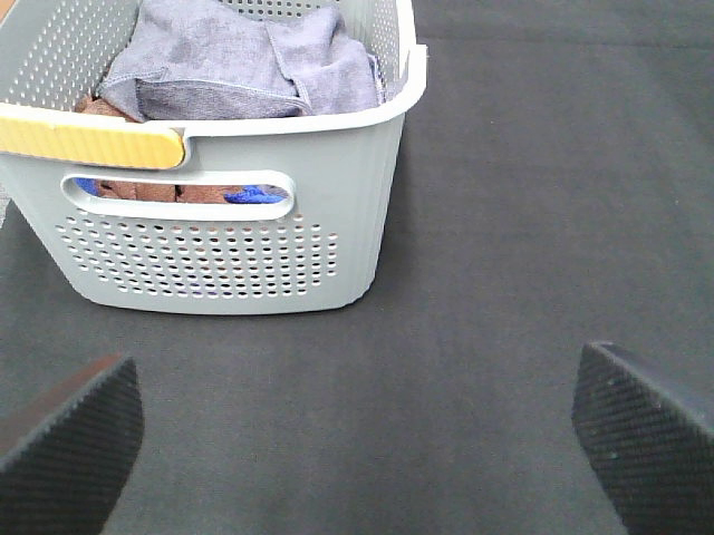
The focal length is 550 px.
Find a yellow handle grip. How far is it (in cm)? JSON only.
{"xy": [88, 139], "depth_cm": 25.9}
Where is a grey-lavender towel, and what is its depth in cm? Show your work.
Position in the image: (234, 60)
Opposite edges: (114, 60), (373, 60)
Apparent size = 373 − 114 = 259 px
Real size ≈ 23.2 cm
Distance = focal length × real size / apparent size = 550 × 23.2 / 259 = 49.3 cm
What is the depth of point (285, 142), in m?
0.27
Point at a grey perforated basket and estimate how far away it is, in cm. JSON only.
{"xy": [222, 241], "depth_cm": 33.2}
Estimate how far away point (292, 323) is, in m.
0.41
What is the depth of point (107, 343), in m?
0.40
